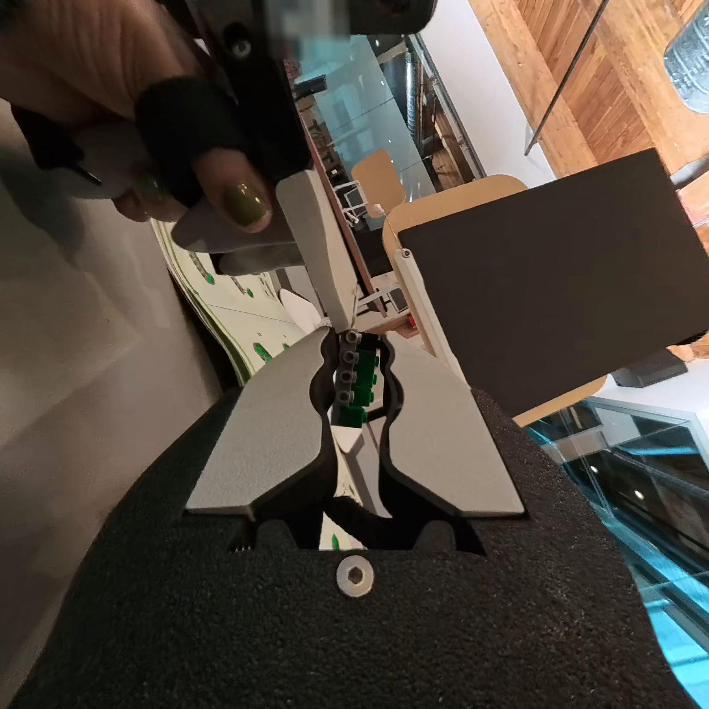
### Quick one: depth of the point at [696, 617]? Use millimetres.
I'd say 3500 mm.

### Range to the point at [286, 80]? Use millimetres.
Maybe 101 mm.

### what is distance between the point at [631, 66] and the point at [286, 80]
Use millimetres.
It's about 3635 mm.

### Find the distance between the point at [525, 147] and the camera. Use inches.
Its depth is about 144.0 in.

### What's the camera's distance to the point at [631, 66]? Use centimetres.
I'd say 231.9 cm.

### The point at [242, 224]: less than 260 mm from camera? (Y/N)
Y.

